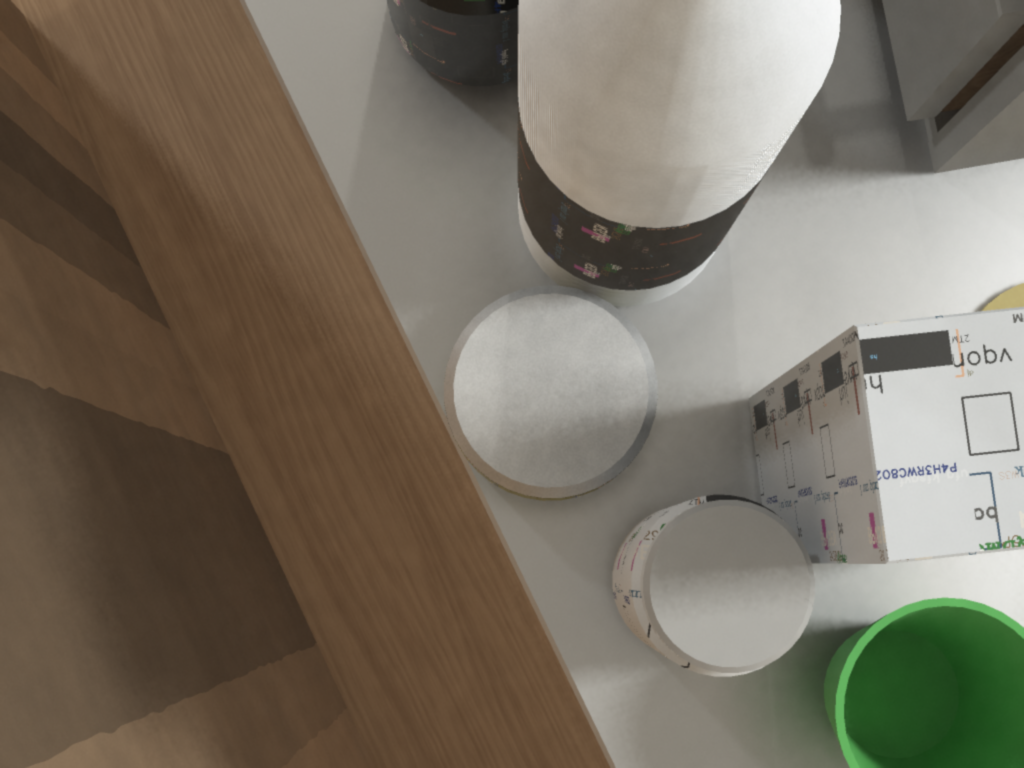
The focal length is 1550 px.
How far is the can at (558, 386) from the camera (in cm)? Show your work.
Actual span: about 8.5 cm
Edge pixels: (459, 447), (642, 337)
Apparent span = sqrt((642 - 459)^2 + (447 - 337)^2) = 214 px
Depth = focal length * actual span / apparent span = 1550 * 8.5 / 214 = 61.6 cm
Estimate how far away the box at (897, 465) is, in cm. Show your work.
Actual span: about 6.8 cm
Edge pixels: (882, 322), (908, 561)
Apparent span = sqrt((908 - 882)^2 + (561 - 322)^2) = 240 px
Depth = focal length * actual span / apparent span = 1550 * 6.8 / 240 = 43.9 cm
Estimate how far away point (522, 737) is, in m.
1.395
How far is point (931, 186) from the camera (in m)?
0.654
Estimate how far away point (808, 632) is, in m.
0.633
